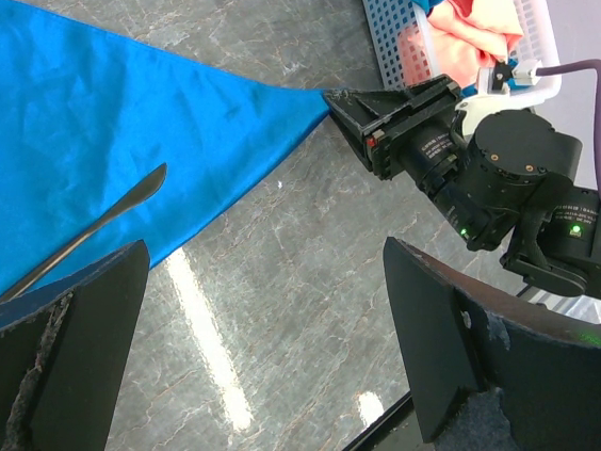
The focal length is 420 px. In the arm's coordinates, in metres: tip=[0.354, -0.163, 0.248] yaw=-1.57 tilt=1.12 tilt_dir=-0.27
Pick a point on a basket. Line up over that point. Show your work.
Basket: pixel (392, 13)
Where the gripper would land: (134, 260)
Offset right in the picture ≈ 0.254 m
Offset up in the picture ≈ 0.273 m
Picture right, in the arm's axes = (cos(yaw), sin(yaw)) = (cos(-1.57), sin(-1.57)) = (0.001, -1.000)
Picture up, in the arm's axes = (-sin(yaw), cos(yaw)) = (1.000, 0.001)
Move = offset right * picture right + offset up * picture up = 0.254 * (0.001, -1.000) + 0.273 * (1.000, 0.001) = (0.273, -0.254) m
Target = tip + move = (0.354, -0.163) + (0.273, -0.254) = (0.627, -0.417) m
Distance to move = sqrt(0.273^2 + (-0.254)^2) = 0.373 m
Lined up to begin with (within 0.02 m)? 0.373 >= 0.02, so no
